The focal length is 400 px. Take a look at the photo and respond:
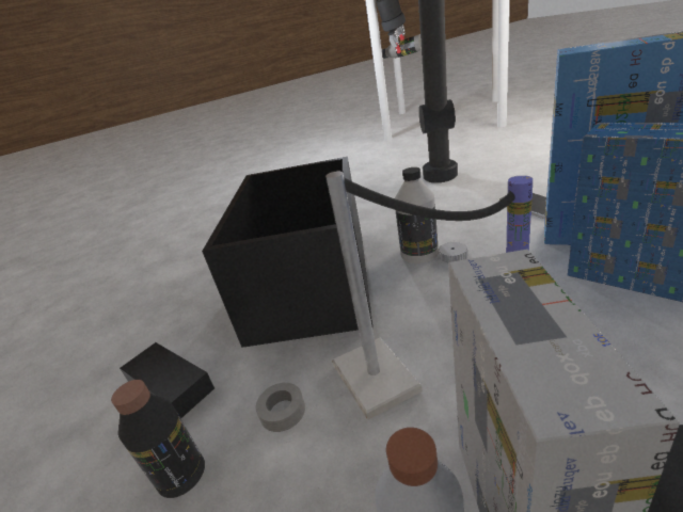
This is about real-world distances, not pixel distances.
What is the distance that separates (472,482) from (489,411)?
0.163m

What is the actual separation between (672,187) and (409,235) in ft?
1.156

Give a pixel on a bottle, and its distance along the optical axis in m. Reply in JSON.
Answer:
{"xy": [404, 48], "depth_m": 1.291}

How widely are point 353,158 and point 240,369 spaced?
91.2 centimetres

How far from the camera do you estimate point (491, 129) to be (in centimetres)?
131.5

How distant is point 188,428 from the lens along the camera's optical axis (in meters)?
0.495

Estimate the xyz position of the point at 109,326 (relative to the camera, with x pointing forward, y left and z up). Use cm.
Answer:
(72.3, 41.6, -12.7)

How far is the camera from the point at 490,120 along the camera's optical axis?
1.414 meters

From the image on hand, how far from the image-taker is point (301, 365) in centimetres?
55.2

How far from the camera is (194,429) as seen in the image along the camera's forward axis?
492 mm

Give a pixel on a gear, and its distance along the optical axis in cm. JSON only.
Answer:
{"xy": [453, 252], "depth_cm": 69.7}

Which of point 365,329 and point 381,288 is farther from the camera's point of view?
point 381,288

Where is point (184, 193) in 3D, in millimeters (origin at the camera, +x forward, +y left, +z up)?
(1331, 520, 206)

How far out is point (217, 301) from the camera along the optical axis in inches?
28.73

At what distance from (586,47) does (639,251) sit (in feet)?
0.950

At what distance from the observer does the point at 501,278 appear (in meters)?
0.272

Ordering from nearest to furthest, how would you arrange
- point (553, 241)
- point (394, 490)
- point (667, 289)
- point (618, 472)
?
point (618, 472), point (394, 490), point (667, 289), point (553, 241)

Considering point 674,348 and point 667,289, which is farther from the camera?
point 667,289

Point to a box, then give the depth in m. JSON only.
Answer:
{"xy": [548, 397], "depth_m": 0.189}

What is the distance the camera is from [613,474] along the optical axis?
18.6 centimetres
